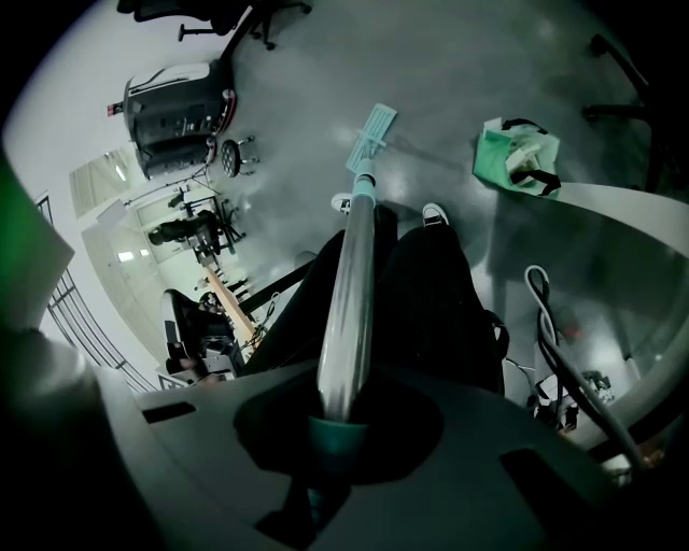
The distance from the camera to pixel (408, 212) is 73.1 cm.
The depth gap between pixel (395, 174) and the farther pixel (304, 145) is 18.5 cm.
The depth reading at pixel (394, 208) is 76.3 cm.
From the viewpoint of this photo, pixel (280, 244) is 159.5 cm away.
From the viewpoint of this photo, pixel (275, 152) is 101.9 cm away.
